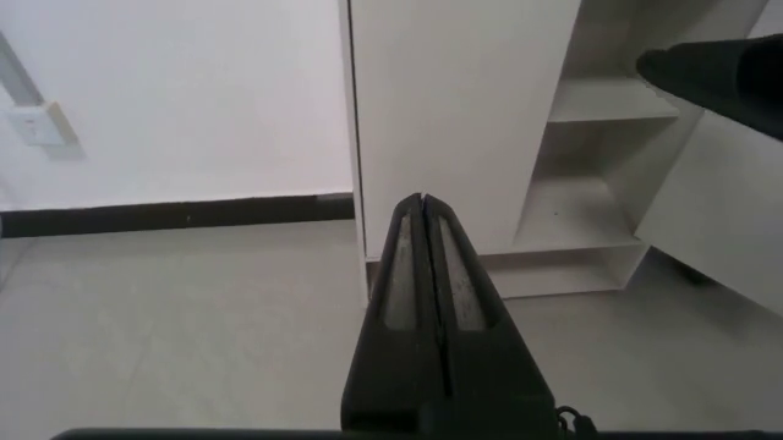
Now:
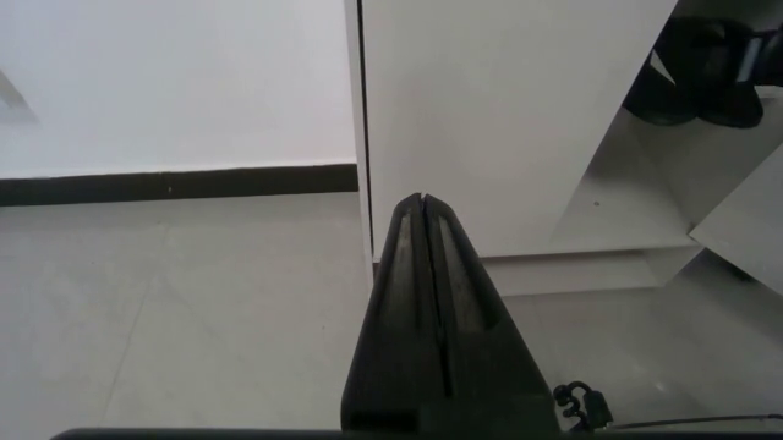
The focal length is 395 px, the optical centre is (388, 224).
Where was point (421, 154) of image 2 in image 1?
[400, 160]
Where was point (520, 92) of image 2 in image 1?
[470, 108]
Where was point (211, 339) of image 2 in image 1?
[222, 341]
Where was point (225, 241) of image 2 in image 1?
[236, 260]
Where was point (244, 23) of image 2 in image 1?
[260, 76]
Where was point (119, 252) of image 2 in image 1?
[141, 271]
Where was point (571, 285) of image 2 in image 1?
[542, 287]
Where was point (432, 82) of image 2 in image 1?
[404, 101]
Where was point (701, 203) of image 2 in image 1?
[639, 206]
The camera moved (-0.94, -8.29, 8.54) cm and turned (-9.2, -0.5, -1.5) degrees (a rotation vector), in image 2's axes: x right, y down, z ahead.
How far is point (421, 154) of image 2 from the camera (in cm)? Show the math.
In image 1: (400, 160)
Lens distortion: small
With the camera's turn undone = (400, 160) rotated by (9.2, 0.5, 1.5) degrees = (407, 93)
Shift in y = 93 − 154 = -61 px
Pixels from centre = 93 − 224 = -131 px
Depth = (focal length × move down − pixels from centre × move ahead) ÷ shift = (395 × (-8.29) − (-131) × 8.54) ÷ (-61) = (-3274.55 − (-1118.74)) ÷ (-61) = -2155.81 ÷ (-61) = 35.3 cm
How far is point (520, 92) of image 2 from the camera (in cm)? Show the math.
In image 1: (470, 108)
Lens distortion: small
With the camera's turn undone = (470, 108) rotated by (9.2, 0.5, 1.5) degrees = (483, 37)
Shift in y = 37 − 92 = -55 px
Pixels from centre = 37 − 224 = -187 px
Depth = (focal length × move down − pixels from centre × move ahead) ÷ shift = (395 × (-8.29) − (-187) × 8.54) ÷ (-55) = (-3274.55 − (-1596.98)) ÷ (-55) = -1677.57 ÷ (-55) = 30.5 cm
